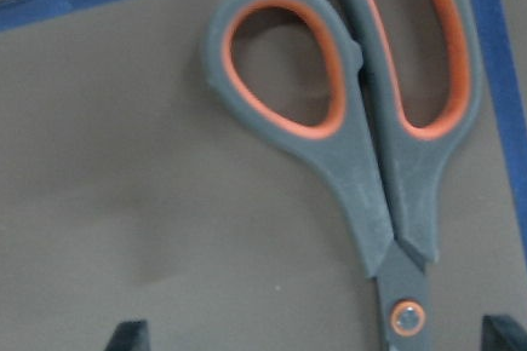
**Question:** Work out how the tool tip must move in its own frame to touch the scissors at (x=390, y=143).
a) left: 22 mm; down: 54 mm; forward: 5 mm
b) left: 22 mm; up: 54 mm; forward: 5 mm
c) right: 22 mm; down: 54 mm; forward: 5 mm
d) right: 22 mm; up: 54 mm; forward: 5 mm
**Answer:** d

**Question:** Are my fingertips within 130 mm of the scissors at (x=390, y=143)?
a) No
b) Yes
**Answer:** b

